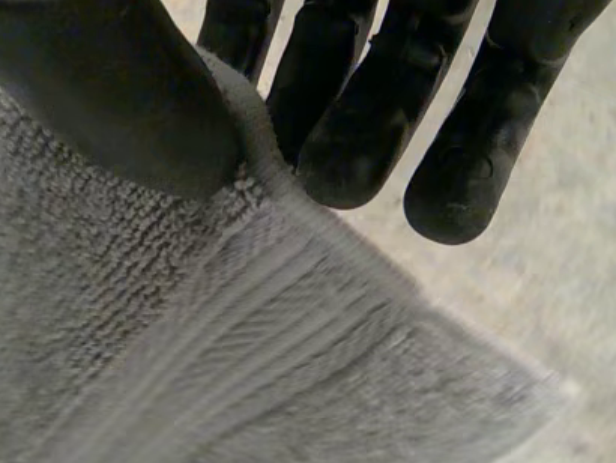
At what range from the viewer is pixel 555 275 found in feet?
2.022

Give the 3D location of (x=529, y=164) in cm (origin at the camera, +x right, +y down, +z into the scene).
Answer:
(22.4, -6.8, 62.0)

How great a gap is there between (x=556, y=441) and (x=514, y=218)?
0.771 feet

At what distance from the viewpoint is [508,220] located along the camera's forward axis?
0.632 meters

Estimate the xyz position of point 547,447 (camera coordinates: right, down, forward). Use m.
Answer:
(0.250, 0.226, 0.629)

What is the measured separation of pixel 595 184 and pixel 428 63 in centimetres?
53.8

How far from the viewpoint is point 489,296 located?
25.41 inches

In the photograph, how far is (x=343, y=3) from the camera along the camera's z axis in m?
0.138

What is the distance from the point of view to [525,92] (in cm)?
11.7

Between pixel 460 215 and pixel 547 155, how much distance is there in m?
0.548

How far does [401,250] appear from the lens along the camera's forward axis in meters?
0.684

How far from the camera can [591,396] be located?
23.99 inches

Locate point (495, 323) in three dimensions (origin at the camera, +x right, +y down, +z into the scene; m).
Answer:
(0.199, 0.099, 0.645)

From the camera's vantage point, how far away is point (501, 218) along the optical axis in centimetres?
63.6

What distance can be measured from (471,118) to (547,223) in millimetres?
544

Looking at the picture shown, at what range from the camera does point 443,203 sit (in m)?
0.112
